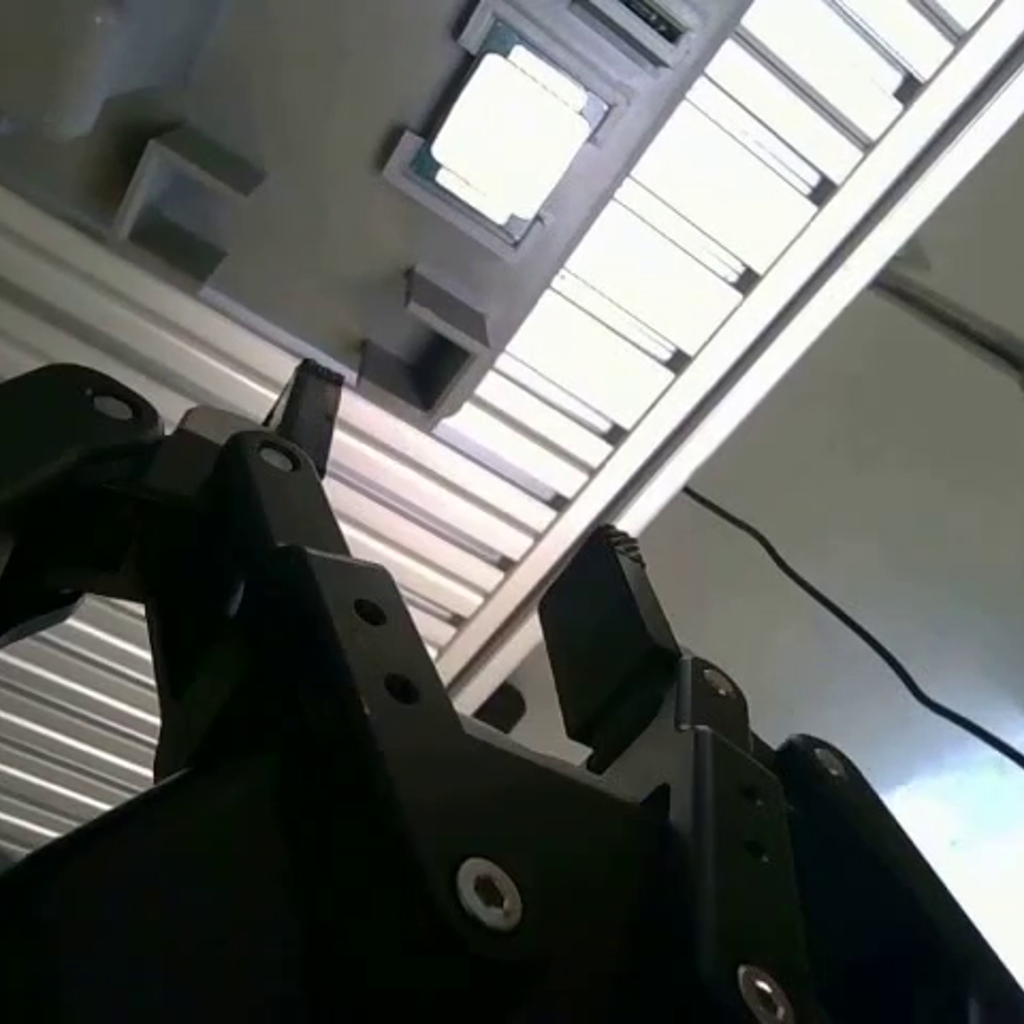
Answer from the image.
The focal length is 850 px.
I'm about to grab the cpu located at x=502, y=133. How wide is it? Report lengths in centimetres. 4.2
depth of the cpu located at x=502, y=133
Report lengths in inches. 10.9
